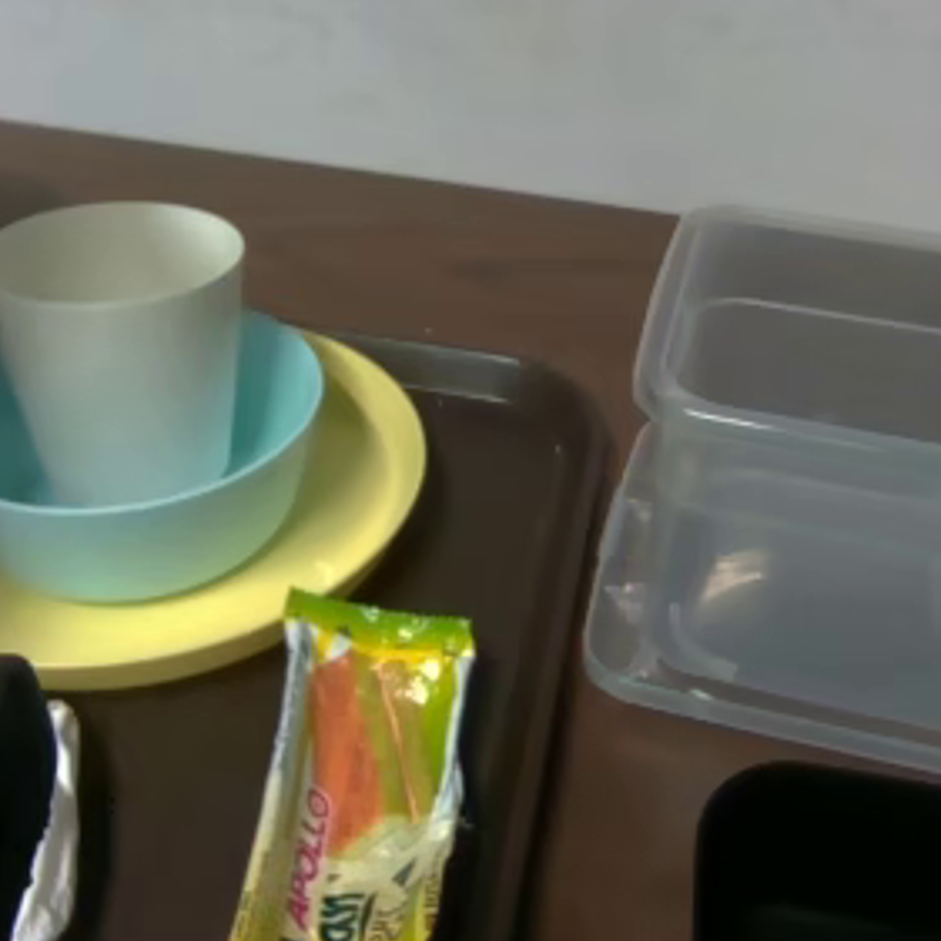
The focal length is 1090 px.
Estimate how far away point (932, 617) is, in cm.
28.3
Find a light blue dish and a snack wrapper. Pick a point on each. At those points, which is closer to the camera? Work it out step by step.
Light blue dish: pixel (132, 550), depth ≈ 29.9 cm
Snack wrapper: pixel (353, 778), depth ≈ 25.8 cm
Compare the depths: 25.8 < 29.9
Closer: snack wrapper
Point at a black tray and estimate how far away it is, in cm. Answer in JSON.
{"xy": [909, 858], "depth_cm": 25.0}
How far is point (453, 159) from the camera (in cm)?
61.3
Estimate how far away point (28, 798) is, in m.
0.095
